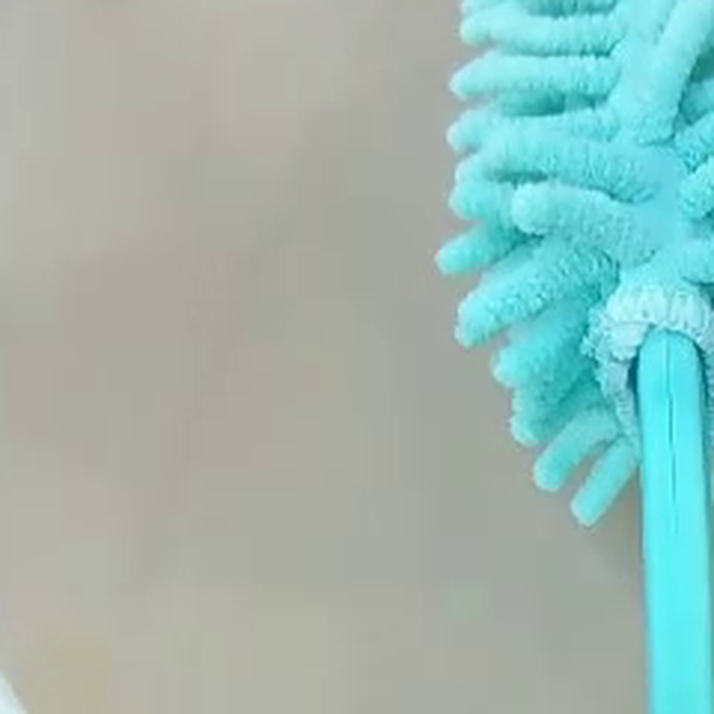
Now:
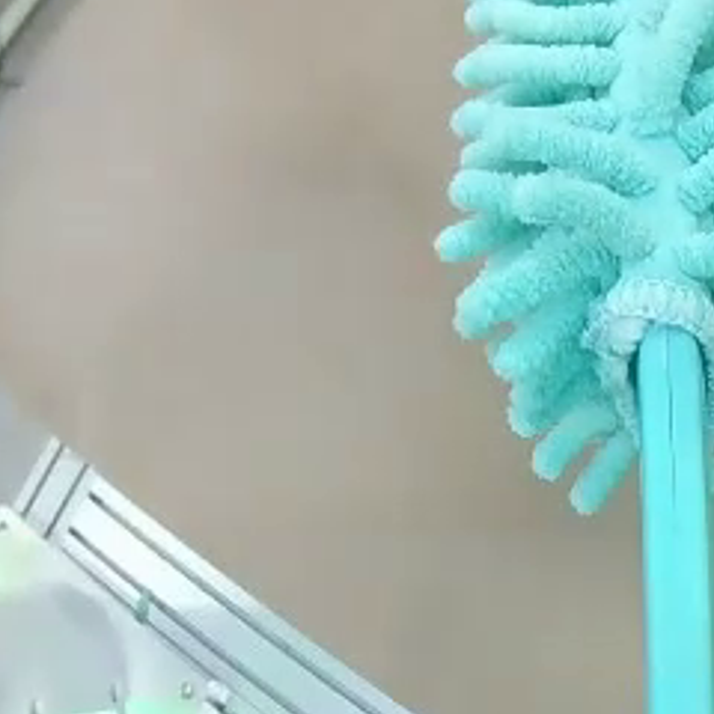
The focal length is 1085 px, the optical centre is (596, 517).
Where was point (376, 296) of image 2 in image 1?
[59, 81]
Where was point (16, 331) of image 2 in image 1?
out of view
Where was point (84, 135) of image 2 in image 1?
out of view
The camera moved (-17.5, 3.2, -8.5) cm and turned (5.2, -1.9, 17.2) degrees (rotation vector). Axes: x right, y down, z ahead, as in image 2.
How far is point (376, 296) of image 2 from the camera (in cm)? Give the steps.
Same point in image 1: (59, 81)
Lens distortion: too large to triangulate
Depth by eye ≈ 56.7 cm
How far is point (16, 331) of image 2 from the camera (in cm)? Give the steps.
Same point in image 1: out of view, so can't triangulate
Depth by eye ≈ 64.1 cm
